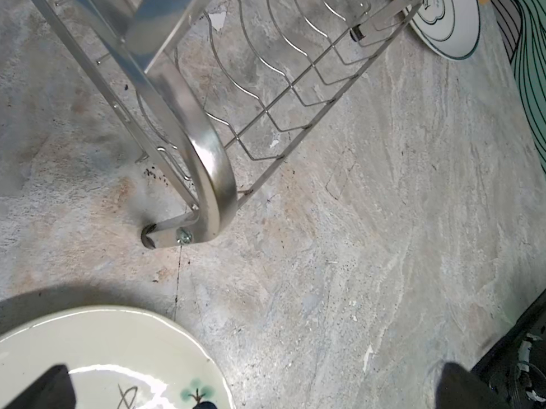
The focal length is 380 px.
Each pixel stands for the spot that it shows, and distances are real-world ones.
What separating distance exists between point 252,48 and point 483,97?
41.1 cm

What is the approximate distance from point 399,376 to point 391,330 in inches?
1.57

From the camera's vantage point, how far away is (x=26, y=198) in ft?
0.73

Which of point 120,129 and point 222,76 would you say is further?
point 222,76

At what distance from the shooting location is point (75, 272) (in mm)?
235

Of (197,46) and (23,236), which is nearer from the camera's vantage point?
(23,236)

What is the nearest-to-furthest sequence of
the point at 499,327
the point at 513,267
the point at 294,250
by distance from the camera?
the point at 294,250, the point at 499,327, the point at 513,267

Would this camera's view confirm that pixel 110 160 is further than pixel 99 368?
Yes

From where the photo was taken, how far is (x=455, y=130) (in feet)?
1.67

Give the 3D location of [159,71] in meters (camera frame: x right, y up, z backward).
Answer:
(-0.037, 0.041, -0.118)

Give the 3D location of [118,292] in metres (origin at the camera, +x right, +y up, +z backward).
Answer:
(-0.102, -0.053, -0.249)

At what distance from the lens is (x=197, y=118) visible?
0.413 feet

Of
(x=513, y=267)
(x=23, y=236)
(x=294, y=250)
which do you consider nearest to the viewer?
(x=23, y=236)

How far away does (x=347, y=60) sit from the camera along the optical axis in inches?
15.92

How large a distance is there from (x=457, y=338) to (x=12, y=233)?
446 mm

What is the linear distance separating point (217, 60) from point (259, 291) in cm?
18.1

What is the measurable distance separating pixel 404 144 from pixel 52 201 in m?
0.36

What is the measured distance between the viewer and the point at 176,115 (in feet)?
0.40

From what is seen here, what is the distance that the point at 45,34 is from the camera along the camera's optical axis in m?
0.23

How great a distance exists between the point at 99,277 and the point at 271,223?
0.14m

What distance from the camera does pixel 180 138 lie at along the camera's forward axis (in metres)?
0.13

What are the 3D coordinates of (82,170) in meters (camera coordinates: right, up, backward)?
(-0.125, 0.021, -0.241)

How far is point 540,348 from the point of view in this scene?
49.0 cm
